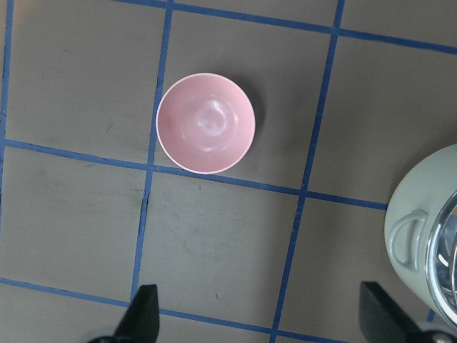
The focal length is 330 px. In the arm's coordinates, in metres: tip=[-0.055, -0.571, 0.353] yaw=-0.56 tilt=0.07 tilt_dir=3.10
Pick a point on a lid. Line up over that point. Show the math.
Lid: pixel (441, 291)
Where the gripper would land: (253, 178)
Gap right in the image ≈ 0.219 m
Gap up in the image ≈ -0.114 m
Image right, in the arm's axes = (cos(yaw), sin(yaw)) = (cos(-0.56), sin(-0.56)) = (0.847, -0.531)
Image up, in the arm's axes = (-sin(yaw), cos(yaw)) = (0.531, 0.847)
Move = gap right × image right + gap up × image up = 0.219 × (0.847, -0.531) + (-0.114) × (0.531, 0.847) = (0.125, -0.213) m
New position = tip + move = (-0.055, -0.571) + (0.125, -0.213) = (0.070, -0.784) m
Length of the move = √(0.125² + (-0.213)²) = 0.247 m
Lined up already (within 0.02 m)? 0.247 ≥ 0.02, so no
